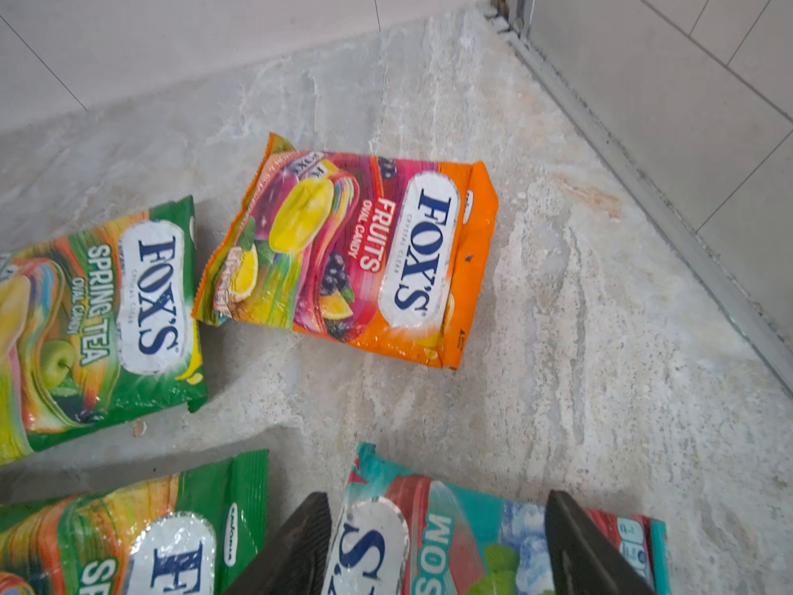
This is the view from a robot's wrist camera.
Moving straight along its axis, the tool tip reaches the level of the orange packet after 12.2 cm.
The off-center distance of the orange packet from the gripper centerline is 4.5 cm left.
